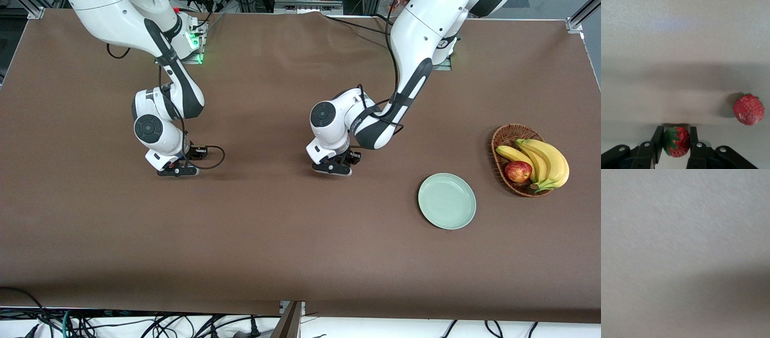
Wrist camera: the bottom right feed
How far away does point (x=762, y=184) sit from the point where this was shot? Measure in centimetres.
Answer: 14.1
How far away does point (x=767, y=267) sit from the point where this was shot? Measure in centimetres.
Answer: 14.1
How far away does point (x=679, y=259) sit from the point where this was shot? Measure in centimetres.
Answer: 15.3
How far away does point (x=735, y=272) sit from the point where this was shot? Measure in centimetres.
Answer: 14.5
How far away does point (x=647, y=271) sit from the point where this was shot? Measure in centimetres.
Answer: 15.8
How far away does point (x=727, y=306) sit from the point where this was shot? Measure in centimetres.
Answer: 14.7
